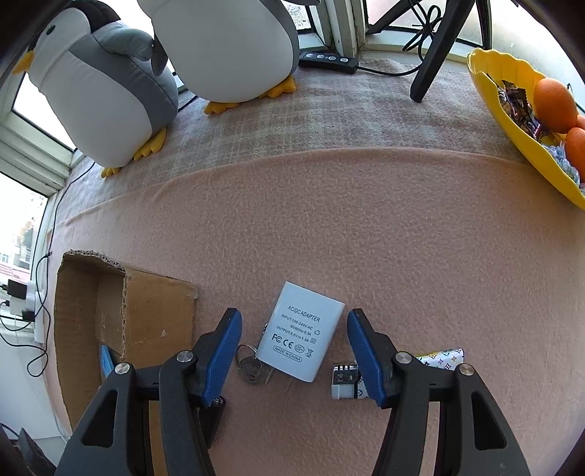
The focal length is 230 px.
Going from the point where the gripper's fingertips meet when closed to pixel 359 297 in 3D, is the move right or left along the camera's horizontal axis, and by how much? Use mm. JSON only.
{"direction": "right", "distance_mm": 38}

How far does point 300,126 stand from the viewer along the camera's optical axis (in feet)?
0.565

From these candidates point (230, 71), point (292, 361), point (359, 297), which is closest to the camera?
point (292, 361)

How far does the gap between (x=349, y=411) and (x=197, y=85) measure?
12.01 inches

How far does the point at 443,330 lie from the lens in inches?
4.37

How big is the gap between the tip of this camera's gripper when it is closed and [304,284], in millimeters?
22

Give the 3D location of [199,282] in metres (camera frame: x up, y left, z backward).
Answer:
(-0.020, 0.071, -0.158)

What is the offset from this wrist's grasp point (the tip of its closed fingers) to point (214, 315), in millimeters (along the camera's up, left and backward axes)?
(-7, 57, -20)

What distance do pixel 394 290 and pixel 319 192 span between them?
0.081 metres

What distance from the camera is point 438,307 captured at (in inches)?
4.53

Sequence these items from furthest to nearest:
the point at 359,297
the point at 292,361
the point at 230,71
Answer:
the point at 230,71 → the point at 359,297 → the point at 292,361

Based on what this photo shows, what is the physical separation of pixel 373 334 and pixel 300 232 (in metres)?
0.082

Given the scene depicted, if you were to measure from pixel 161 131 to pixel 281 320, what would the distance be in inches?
10.62

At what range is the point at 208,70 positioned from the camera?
0.480ft

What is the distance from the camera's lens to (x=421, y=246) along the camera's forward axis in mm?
126

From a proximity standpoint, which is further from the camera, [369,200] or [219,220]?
[219,220]

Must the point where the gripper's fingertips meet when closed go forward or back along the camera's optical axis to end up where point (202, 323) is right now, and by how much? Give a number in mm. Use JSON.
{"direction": "forward", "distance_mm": 21}

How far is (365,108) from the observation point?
0.161 meters

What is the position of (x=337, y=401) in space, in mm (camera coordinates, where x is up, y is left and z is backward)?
(-90, -27, -117)

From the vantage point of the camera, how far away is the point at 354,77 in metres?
0.175

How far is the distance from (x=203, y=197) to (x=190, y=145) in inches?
3.21

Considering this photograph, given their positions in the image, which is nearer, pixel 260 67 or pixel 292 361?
pixel 292 361

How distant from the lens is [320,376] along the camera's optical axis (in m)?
0.123

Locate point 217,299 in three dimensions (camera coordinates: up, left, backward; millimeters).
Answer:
(-31, 54, -152)

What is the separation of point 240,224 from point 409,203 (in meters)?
0.120

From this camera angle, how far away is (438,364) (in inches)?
3.86
